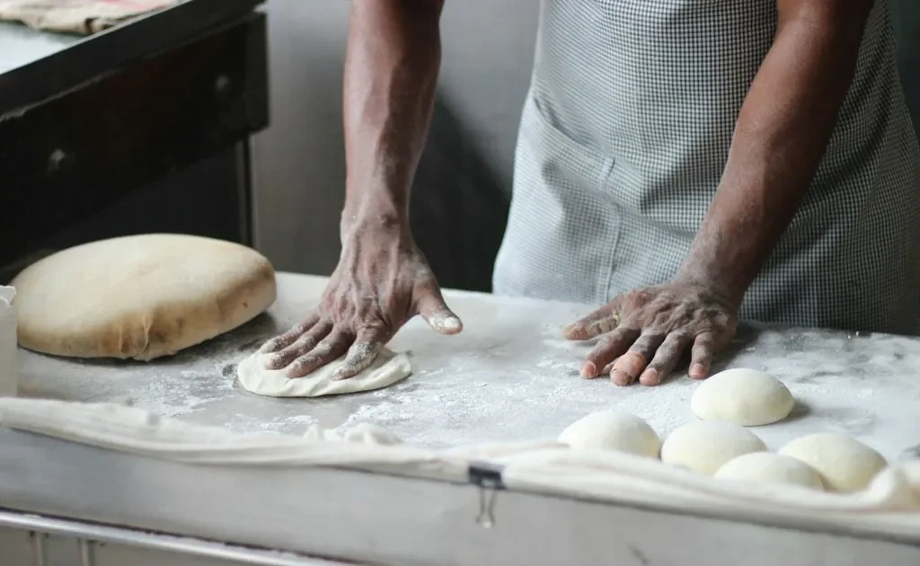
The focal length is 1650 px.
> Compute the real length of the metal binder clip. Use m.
0.06 m.
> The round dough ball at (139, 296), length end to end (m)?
0.30 m.
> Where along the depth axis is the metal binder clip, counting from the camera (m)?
1.48 m.
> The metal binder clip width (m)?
0.03 m.
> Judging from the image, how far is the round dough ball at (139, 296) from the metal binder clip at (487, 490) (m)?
0.61 m.
